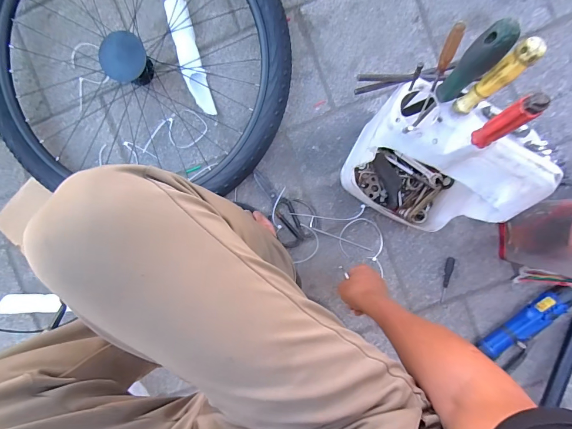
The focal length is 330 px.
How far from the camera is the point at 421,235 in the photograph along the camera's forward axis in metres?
0.773

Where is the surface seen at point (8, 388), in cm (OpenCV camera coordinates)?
(-29.1, 18.2, 32.1)

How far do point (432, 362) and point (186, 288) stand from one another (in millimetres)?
290

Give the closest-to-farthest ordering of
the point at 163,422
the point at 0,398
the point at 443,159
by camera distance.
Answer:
the point at 0,398
the point at 163,422
the point at 443,159

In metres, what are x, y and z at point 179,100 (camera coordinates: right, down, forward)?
(-0.256, -0.272, 0.784)

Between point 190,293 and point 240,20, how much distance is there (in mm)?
759

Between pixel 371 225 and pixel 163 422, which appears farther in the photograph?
pixel 371 225

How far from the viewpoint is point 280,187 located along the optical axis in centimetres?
76.8

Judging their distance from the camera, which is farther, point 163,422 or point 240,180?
point 240,180

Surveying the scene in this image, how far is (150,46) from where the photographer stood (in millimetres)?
789

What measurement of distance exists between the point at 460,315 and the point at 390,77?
1.891ft

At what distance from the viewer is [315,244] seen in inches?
30.03

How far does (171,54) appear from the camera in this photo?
79.8 centimetres

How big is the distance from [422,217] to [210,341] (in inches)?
24.00

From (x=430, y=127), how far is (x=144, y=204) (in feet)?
1.209

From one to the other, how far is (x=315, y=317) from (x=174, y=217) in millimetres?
165

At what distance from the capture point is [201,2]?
2.627ft

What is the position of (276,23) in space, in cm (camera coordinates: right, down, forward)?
(-2.3, -40.6, 71.6)

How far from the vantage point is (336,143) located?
0.776m

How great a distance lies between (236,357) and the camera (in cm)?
26.3

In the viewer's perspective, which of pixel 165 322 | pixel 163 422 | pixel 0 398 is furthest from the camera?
pixel 163 422

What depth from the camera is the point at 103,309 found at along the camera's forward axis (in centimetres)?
25.4

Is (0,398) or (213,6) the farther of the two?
(213,6)
